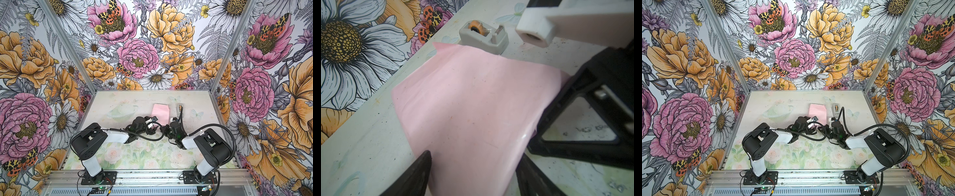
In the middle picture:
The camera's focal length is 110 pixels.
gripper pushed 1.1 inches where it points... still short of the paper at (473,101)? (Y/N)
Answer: Y
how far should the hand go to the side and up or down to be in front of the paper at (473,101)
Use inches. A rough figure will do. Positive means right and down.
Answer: (0, -1)
